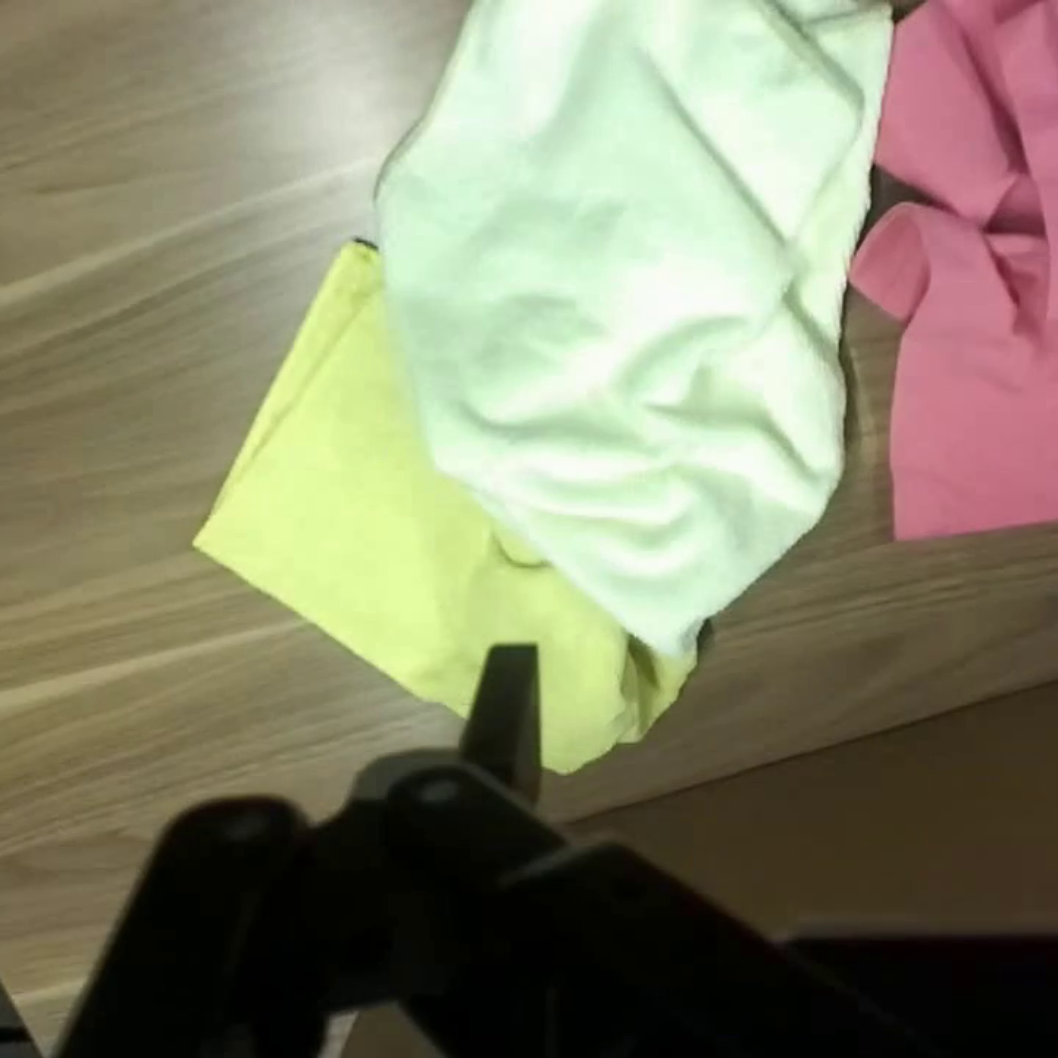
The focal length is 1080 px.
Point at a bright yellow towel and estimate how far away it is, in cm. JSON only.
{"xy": [351, 534], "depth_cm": 46.9}
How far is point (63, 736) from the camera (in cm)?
52.4
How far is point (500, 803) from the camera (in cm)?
11.3
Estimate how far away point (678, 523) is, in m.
0.40
